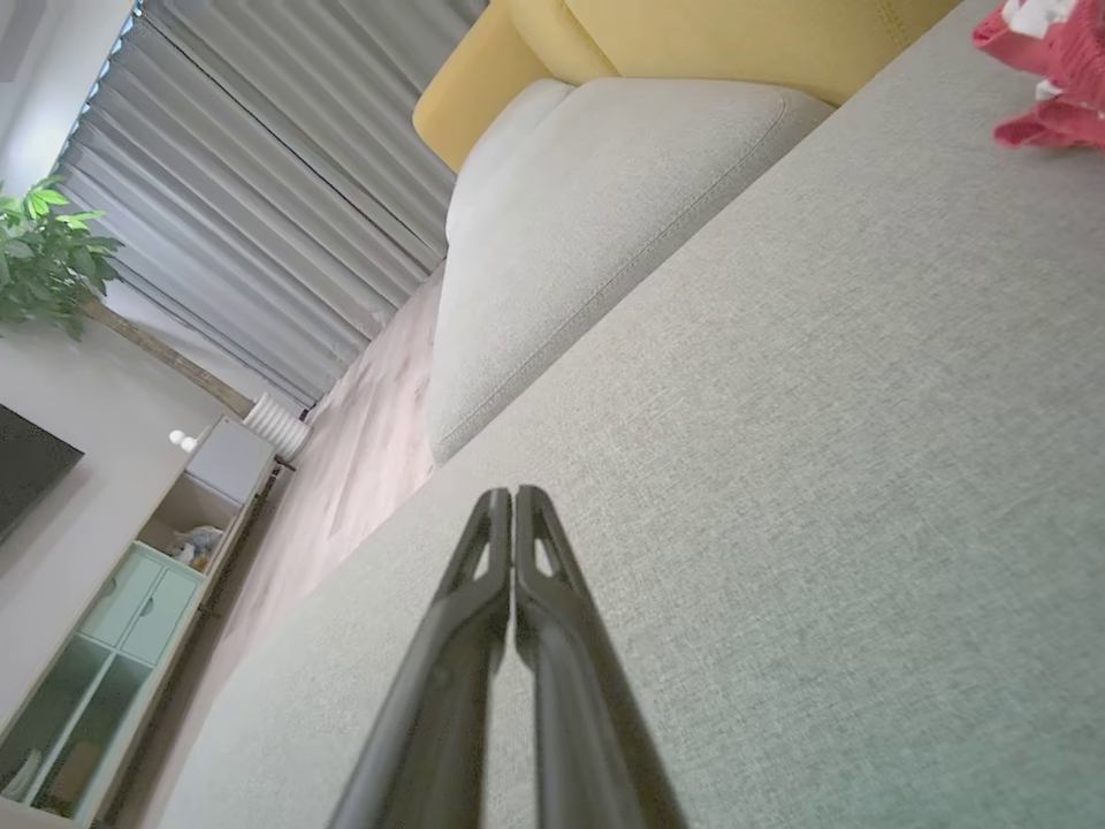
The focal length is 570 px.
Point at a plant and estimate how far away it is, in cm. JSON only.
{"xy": [36, 253], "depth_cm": 274.1}
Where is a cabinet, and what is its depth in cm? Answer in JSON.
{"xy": [116, 623], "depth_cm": 201.3}
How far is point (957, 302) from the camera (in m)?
0.199
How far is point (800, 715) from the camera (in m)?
0.164
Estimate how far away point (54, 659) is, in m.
1.867
